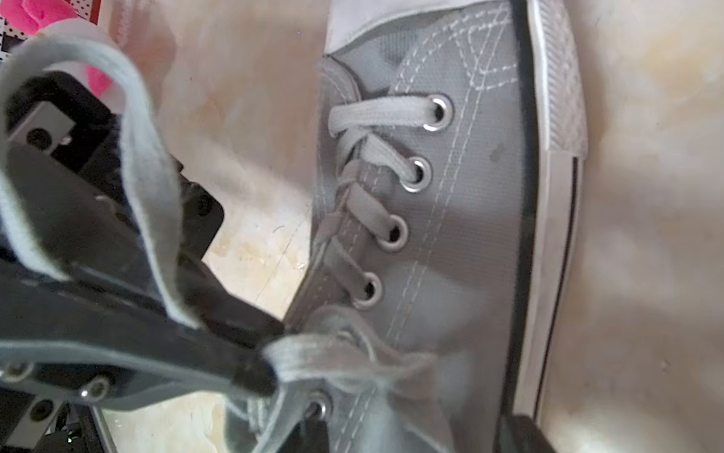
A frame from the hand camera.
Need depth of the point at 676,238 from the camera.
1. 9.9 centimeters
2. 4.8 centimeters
1

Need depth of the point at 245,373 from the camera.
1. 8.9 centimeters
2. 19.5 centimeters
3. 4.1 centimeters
1

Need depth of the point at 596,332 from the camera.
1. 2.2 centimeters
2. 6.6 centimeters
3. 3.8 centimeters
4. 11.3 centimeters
4

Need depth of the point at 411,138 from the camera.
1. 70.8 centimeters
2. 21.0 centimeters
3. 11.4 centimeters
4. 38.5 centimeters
3

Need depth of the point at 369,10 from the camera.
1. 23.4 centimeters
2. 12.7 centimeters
2

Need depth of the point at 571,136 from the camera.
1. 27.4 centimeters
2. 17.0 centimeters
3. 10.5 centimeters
3

